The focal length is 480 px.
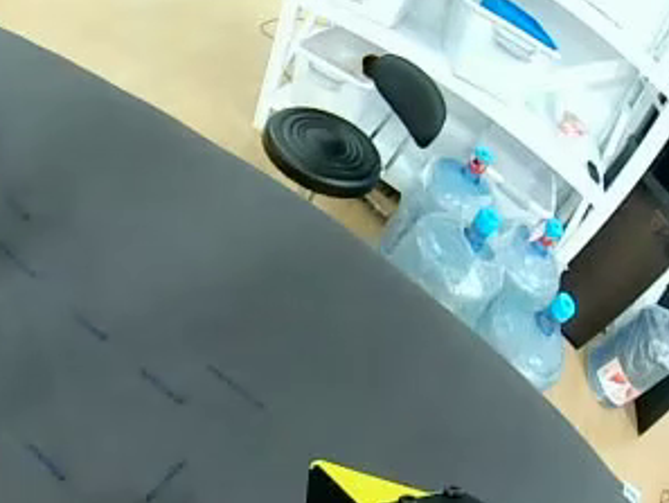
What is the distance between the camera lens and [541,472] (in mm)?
354

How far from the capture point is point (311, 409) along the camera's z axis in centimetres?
30.3

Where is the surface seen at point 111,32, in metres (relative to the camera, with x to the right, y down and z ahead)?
(-0.940, -1.057, 1.886)

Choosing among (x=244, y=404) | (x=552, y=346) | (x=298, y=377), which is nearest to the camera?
(x=244, y=404)

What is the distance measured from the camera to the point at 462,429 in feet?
1.132

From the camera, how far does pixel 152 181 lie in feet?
1.227

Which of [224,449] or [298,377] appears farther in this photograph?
[298,377]

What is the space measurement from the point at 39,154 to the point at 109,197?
84 mm

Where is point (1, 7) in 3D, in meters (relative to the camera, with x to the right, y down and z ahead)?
(-1.572, -1.369, 1.813)

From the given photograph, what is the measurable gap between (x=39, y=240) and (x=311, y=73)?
1.361 m

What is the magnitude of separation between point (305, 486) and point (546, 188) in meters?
1.432

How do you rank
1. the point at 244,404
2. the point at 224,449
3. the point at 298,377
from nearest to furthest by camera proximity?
the point at 224,449 → the point at 244,404 → the point at 298,377

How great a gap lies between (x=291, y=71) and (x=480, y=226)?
95.3 cm

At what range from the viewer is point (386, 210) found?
164.0 centimetres

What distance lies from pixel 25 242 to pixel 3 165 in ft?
0.308

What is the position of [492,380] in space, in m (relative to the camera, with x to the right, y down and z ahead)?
(0.143, 0.102, 0.388)

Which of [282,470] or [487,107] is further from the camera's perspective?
[487,107]

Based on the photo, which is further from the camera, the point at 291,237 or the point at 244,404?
the point at 291,237

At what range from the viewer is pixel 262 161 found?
5.340 feet

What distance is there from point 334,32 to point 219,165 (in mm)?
1355

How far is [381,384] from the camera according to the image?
33.9 cm

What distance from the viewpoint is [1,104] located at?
0.373m

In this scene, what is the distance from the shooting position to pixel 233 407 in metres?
0.281
